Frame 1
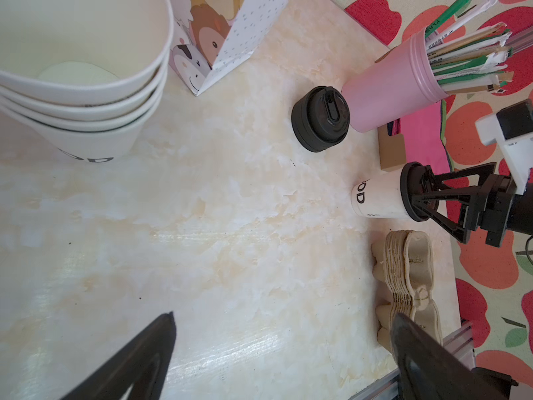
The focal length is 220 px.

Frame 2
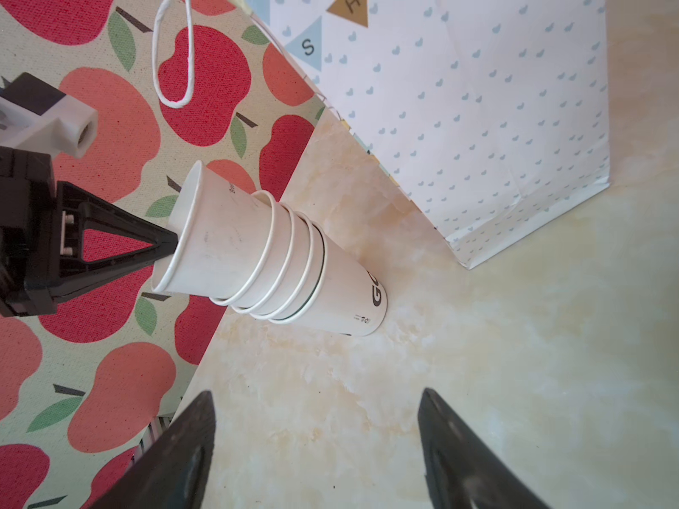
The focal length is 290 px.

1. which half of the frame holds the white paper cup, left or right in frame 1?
right
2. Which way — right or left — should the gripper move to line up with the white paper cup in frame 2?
left
